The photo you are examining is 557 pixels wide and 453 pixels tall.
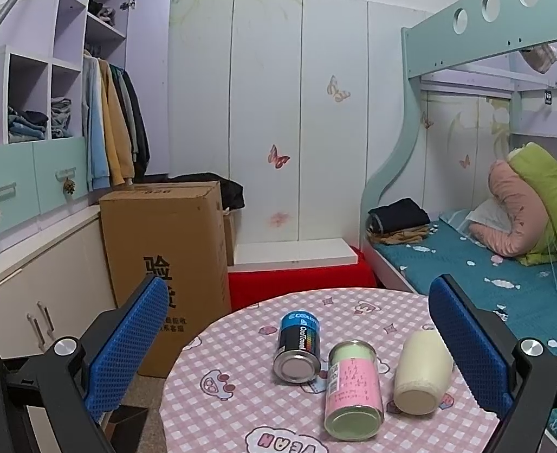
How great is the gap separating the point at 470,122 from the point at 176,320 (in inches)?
80.32

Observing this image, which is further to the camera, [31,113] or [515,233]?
[515,233]

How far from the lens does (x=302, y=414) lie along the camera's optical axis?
388 millimetres

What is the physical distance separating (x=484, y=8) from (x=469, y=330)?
1.423 metres

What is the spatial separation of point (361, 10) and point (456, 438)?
2.045 meters

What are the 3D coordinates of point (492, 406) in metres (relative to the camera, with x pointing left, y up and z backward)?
(-0.053, -0.049, -0.064)

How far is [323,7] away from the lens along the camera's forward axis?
1610mm

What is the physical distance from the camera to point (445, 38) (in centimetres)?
123.2

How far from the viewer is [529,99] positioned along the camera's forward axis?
65.72 inches

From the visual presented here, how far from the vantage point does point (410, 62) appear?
1630 millimetres

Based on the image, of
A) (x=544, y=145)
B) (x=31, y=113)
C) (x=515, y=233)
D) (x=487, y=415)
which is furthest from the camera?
(x=544, y=145)

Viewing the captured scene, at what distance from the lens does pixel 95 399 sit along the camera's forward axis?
0.066 metres

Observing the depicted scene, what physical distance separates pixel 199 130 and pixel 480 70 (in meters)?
1.570

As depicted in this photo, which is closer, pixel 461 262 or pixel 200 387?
pixel 200 387

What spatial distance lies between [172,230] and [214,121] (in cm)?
83.5

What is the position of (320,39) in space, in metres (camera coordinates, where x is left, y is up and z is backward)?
(-0.229, 1.052, -1.664)

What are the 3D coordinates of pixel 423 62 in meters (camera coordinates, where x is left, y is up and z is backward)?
(-0.768, 0.850, -1.485)

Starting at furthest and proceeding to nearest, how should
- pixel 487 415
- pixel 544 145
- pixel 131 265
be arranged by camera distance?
pixel 544 145
pixel 131 265
pixel 487 415

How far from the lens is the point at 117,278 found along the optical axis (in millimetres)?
1211

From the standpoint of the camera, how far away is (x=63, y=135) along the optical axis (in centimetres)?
109.5

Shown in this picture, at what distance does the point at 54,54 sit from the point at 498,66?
8.549 ft

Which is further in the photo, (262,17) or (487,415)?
(262,17)

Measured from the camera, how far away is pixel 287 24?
162.6cm
